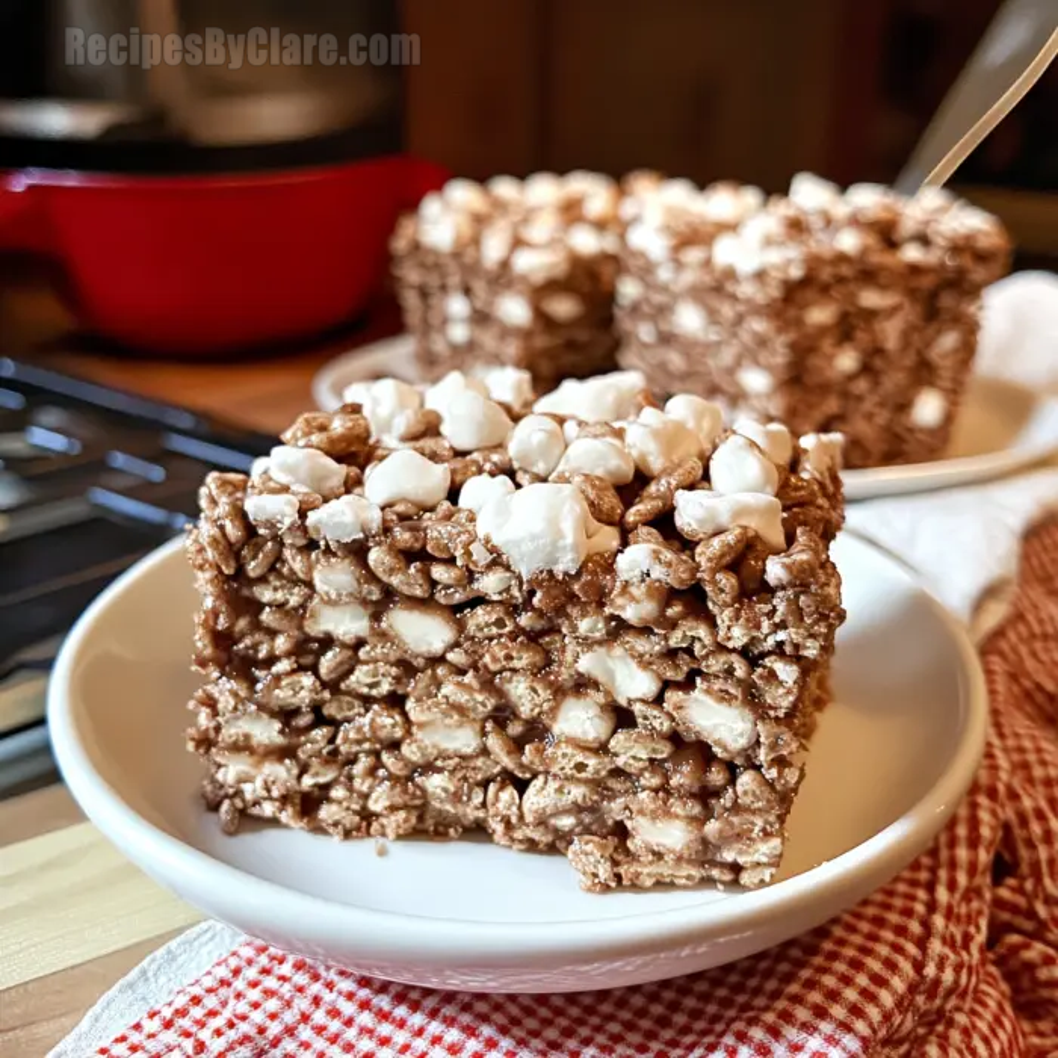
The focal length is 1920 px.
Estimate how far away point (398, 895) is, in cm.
28.2
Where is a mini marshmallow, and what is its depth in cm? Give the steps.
Location: (543, 529)
Edge pixels: (478, 519), (617, 540)
Apparent span = √((617 - 478)² + (540 - 519)²) = 141 px
True span ≈ 2.0 cm
Depth = focal length × true span / apparent span = 1920 × 2.0 / 141 = 27.2 cm
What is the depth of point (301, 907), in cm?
25.1
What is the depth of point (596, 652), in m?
0.280
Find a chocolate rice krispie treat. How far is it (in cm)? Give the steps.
Location: (520, 626)
Edge pixels: (198, 617), (833, 631)
Apparent span = √((833 - 198)² + (631 - 617)²) = 635 px
True span ≈ 9.4 cm
Depth = focal length × true span / apparent span = 1920 × 9.4 / 635 = 28.4 cm
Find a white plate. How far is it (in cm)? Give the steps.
Location: (487, 884)
Edge pixels: (86, 809), (955, 801)
Apparent span = √((955 - 86)² + (809 - 801)²) = 869 px
True span ≈ 12.9 cm
Depth = focal length × true span / apparent span = 1920 × 12.9 / 869 = 28.5 cm
